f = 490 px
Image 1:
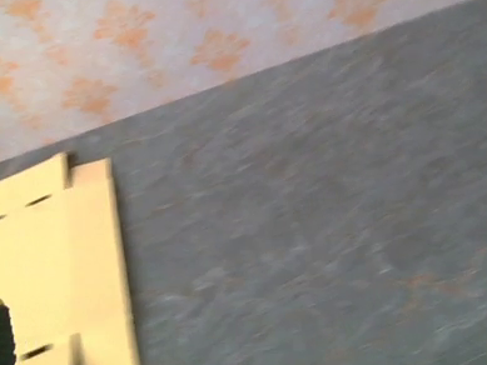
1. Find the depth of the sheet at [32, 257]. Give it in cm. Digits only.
40.7
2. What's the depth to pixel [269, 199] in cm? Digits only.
39.8
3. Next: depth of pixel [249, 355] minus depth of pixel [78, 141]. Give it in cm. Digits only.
-19.2
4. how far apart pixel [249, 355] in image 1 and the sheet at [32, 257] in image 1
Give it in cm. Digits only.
19.9
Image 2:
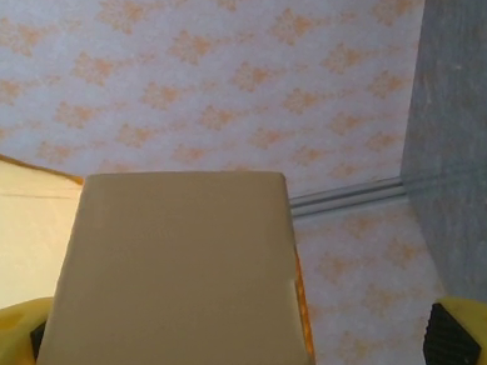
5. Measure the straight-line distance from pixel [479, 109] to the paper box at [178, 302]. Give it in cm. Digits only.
47.4
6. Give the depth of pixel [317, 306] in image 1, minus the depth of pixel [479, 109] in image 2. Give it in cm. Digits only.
-14.3
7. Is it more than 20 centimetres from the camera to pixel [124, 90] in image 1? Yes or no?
yes
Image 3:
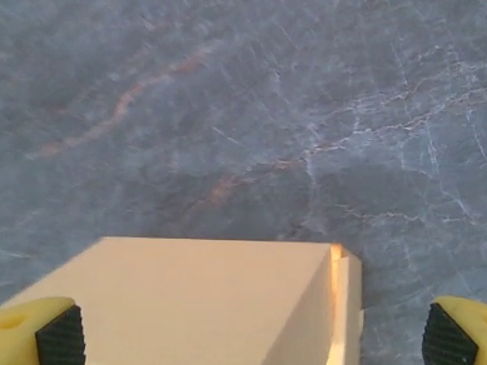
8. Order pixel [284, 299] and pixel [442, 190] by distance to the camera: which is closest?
pixel [284, 299]
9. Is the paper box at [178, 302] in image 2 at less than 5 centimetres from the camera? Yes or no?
no
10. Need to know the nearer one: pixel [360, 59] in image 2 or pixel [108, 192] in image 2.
pixel [108, 192] in image 2
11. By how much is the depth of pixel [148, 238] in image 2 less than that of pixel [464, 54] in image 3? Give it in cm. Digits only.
17.4
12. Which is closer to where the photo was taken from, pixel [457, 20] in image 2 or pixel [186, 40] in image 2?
pixel [457, 20] in image 2
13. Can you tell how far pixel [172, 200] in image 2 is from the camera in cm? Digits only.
9.6
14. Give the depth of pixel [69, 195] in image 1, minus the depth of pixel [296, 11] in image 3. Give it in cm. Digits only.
12.3
